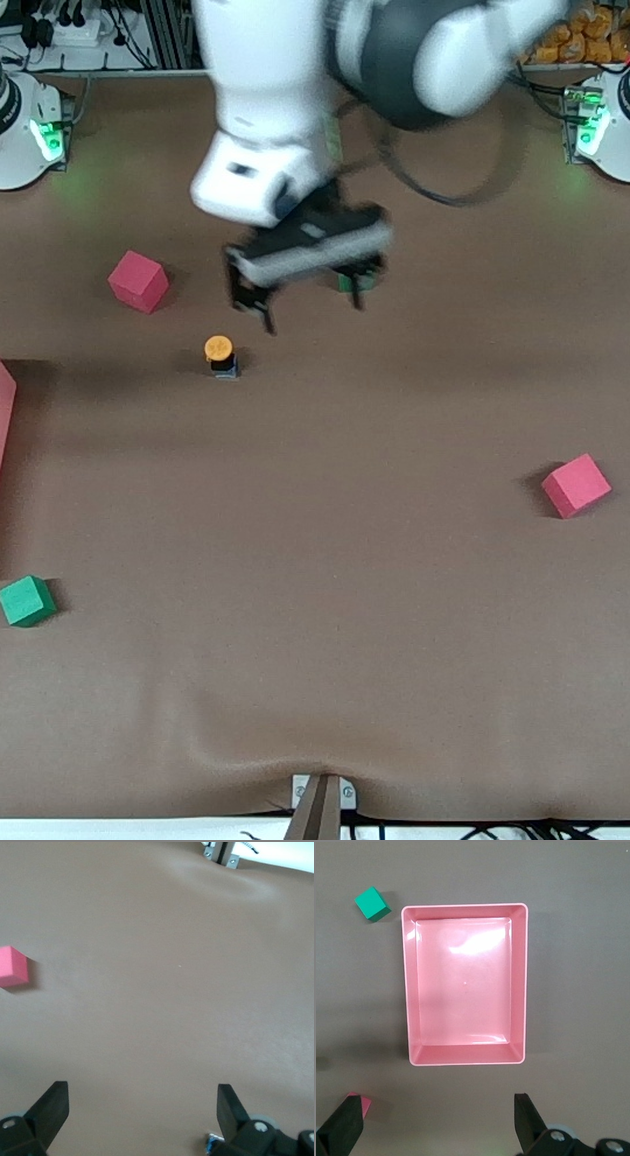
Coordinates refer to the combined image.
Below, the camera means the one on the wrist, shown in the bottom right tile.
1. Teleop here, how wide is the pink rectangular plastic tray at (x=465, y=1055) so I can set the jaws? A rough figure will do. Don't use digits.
ten inches
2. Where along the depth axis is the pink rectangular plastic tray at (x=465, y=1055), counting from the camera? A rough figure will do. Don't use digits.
twenty-three inches
